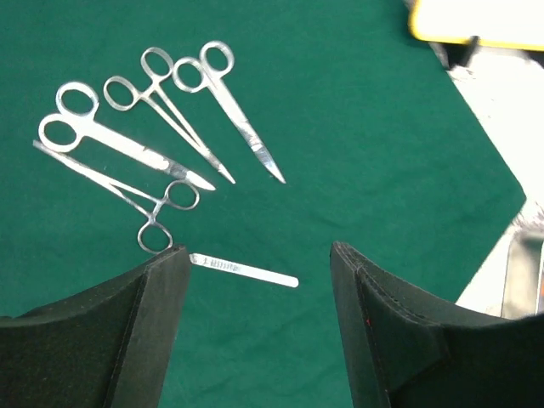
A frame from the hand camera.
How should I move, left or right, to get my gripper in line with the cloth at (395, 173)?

Right.

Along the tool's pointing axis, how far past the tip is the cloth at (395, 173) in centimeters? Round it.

~18 centimetres.

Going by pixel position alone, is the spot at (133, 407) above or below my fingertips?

Below.

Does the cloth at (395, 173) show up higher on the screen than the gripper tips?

Yes.

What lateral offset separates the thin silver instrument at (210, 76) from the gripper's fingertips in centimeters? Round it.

5 centimetres left.

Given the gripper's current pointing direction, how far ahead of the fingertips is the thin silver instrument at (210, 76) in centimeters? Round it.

~19 centimetres.

